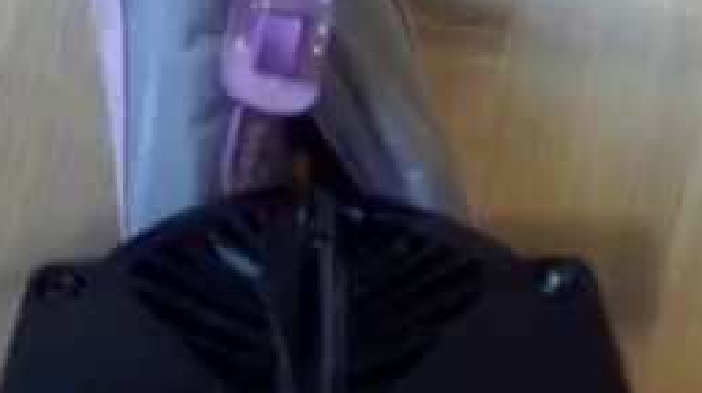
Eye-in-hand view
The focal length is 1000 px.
Question: Estimate how far the point at (427, 274) lies from the point at (422, 377) in the physical scene. Answer in mm. No need to be exact. Use a full sentence.
Answer: Going straight from the point at (422, 377) to the point at (427, 274) covers 22 mm.

Question: Would the point at (422, 377) be more than 220 mm from the camera in this shot?
Answer: no

Question: Depth to the point at (12, 77), please. Answer in mm. No need to be exact. Use a full sentence.
Answer: Along the camera's viewing axis, the point at (12, 77) is 278 mm out.

Question: I want to know how far the point at (50, 107) is from the point at (69, 350). Answer in mm. No need to be exact. Use a full sentence.
Answer: A straight line from the point at (50, 107) to the point at (69, 350) would be 158 mm long.

Question: Compute the depth of the point at (304, 129) in camera coordinates. Answer in mm. No need to be exact. Use a full sentence.
Answer: Measured from the camera, the point at (304, 129) is 195 mm away.

Question: What is the depth value of the point at (50, 107)? Answer in mm. No need to be exact. Use a full sentence.
Answer: The point at (50, 107) is at a depth of 279 mm.

